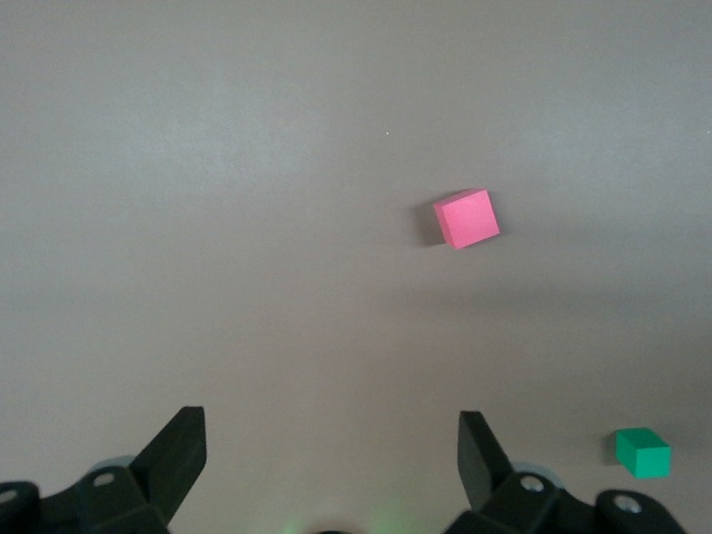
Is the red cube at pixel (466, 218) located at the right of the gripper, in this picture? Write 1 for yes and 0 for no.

1

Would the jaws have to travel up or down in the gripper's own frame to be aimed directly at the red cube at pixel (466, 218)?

up

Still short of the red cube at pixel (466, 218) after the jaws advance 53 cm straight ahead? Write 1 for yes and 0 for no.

0

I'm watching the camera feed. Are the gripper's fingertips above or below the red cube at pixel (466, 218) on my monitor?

below

